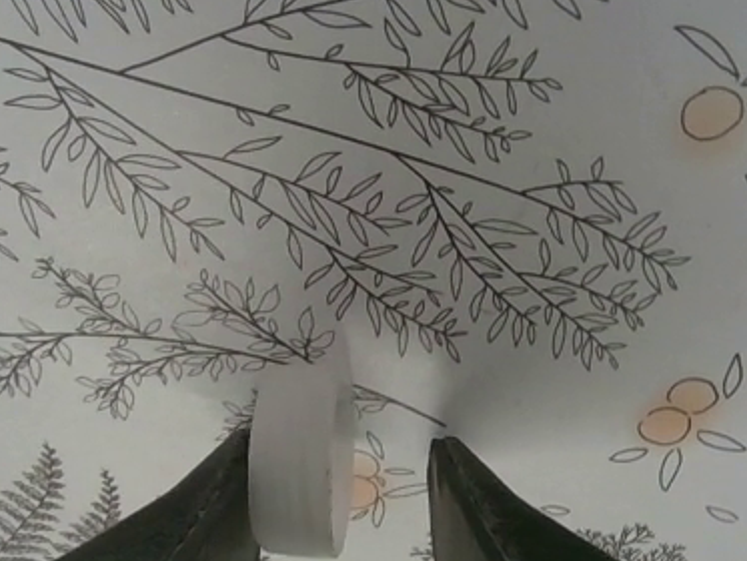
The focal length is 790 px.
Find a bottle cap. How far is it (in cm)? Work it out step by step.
Location: (301, 461)
Edge pixels: (293, 556), (309, 364)
Size in pixels = √((309 − 293)² + (556 − 364)²) = 193 px
Physical size ≈ 3.3 cm
Depth = focal length × physical size ÷ size in pixels = 790 × 3.3 ÷ 193 = 13.5 cm
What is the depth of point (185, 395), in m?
0.149
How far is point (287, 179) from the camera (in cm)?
12.3
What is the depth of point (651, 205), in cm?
12.1
